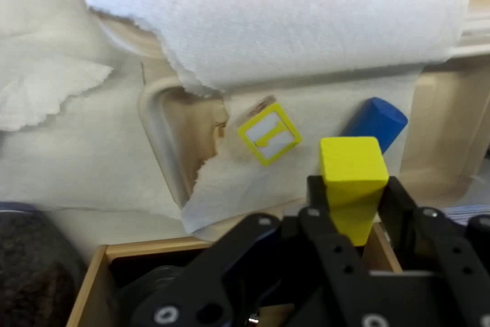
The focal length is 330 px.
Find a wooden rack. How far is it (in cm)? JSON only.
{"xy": [157, 246], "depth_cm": 29.3}
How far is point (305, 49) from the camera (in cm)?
17.3
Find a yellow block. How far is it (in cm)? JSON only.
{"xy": [354, 159], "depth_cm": 16.1}
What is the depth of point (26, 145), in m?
0.222
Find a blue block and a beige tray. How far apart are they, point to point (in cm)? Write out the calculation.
Blue block: at (377, 122), depth ≈ 21.4 cm
Beige tray: at (451, 118), depth ≈ 25.1 cm
Offset in the image plane ≈ 6.6 cm
Depth offset = 25.1 - 21.4 = 3.7 cm
Distance = sqrt(offset in the image plane^2 + depth offset^2) = sqrt(6.6^2 + 3.7^2) = 7.6 cm
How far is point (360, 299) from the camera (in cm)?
7.6
